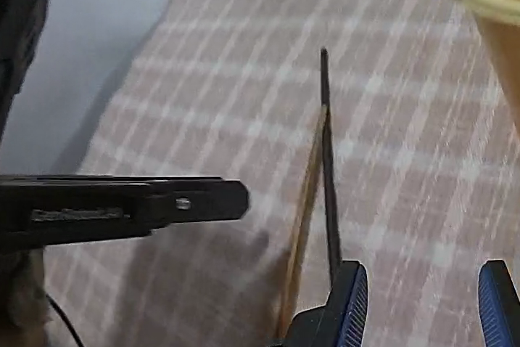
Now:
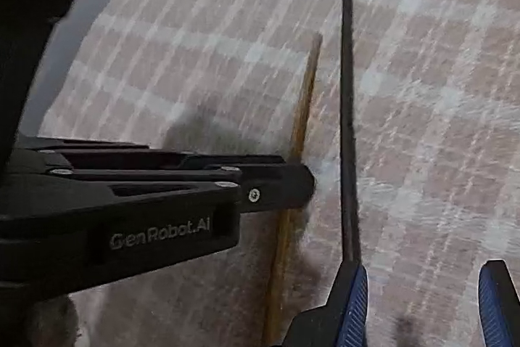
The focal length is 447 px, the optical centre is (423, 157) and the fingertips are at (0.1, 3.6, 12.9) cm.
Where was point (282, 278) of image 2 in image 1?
[288, 304]
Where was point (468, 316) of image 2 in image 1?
[426, 318]
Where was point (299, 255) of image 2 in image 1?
[298, 283]
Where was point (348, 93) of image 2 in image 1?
[329, 157]
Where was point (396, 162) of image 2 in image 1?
[367, 208]
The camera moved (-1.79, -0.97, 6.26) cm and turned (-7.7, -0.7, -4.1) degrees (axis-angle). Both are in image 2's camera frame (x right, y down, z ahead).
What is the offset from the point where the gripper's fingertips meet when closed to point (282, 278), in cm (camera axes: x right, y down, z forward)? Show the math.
In image 1: (288, 304)
Lens distortion: too large to triangulate
Depth: about 18.6 cm
Right of the camera: about -6.2 cm
Down from the camera: about 5.3 cm
From the fingertips = (right, down, depth) - fingertips = (-6.2, 5.3, 18.6) - (0.1, 3.6, 12.9) = (-6.3, 1.7, 5.7) cm
If I closed now, would that point be between the fingertips? no
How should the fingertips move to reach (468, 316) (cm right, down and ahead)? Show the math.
In image 1: (426, 318)
Lens distortion: small
Corrected for the turn = (426, 318) rotated by (7.7, 0.7, 4.1) degrees = (422, 253)
Shift in y = 253 - 316 = -63 px
Pixels from centre = 253 - 157 = 96 px
Depth = (focal length * move down - pixels from centre * move ahead) / shift = (447 * (-0.97) - 96 * 6.26) / (-63) = (-433.59 - 600.96) / (-63) = -1034.55 / (-63) = 16.4 cm
Right of the camera: about 1.8 cm
Down from the camera: about 6.2 cm
From the fingertips = (right, down, depth) - fingertips = (1.8, 6.2, 16.4) - (0.1, 3.6, 12.9) = (1.7, 2.6, 3.5) cm
If I closed now, would that point be between the fingertips? no
